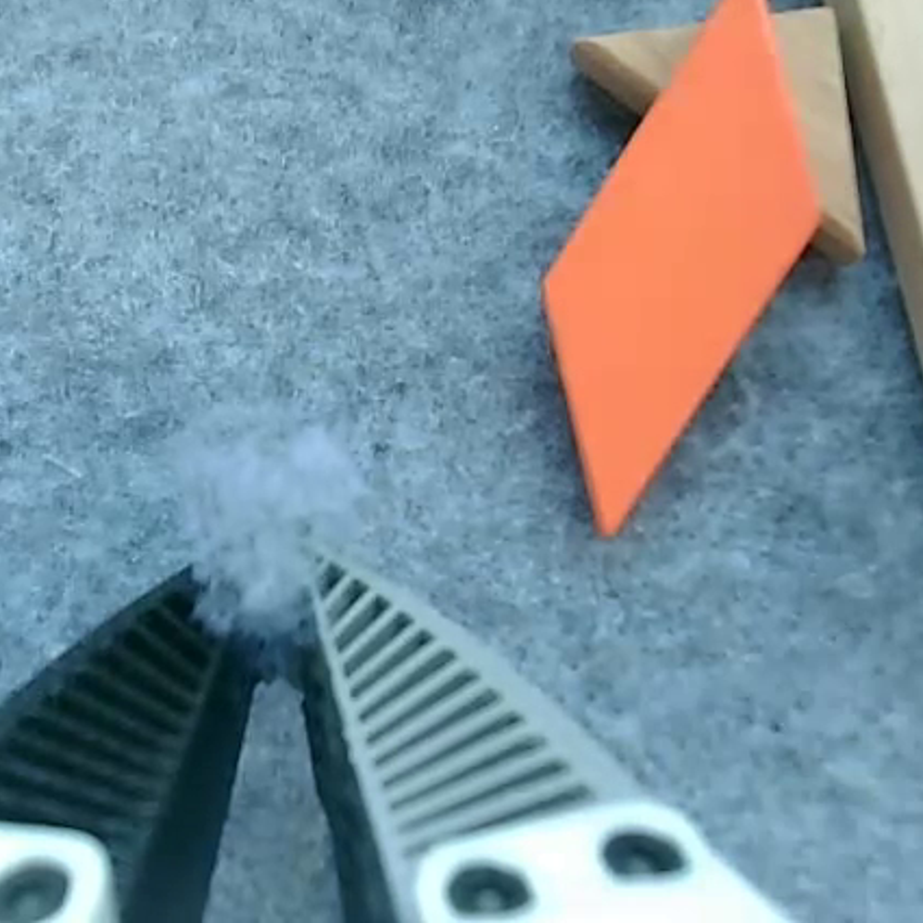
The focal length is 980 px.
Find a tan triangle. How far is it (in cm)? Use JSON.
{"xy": [630, 64], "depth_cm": 12.7}
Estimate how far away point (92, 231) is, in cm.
13.7
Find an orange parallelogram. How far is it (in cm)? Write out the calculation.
Location: (702, 218)
Edges: (596, 197), (765, 304)
Span in pixels = √((765 − 596)² + (304 − 197)²) = 200 px
Real span ≈ 2.3 cm
Distance = focal length × real span ÷ span in pixels = 980 × 2.3 ÷ 200 = 11.3 cm
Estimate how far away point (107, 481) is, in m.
0.132
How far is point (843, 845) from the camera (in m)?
0.120
